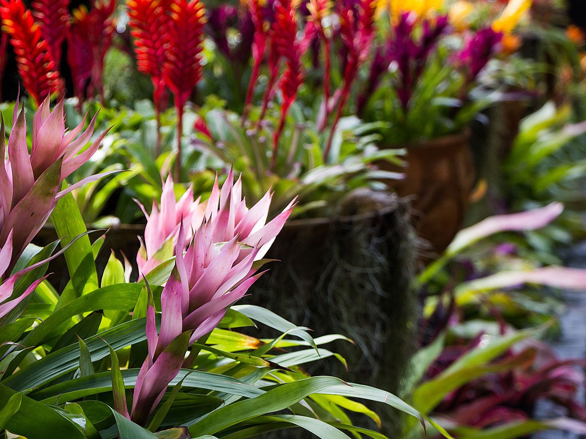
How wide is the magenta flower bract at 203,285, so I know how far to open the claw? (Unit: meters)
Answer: The magenta flower bract at 203,285: about 0.111 meters.
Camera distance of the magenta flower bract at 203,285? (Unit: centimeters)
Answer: Somewhere near 103.6 centimeters.
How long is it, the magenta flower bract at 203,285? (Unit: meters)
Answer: close to 0.251 meters
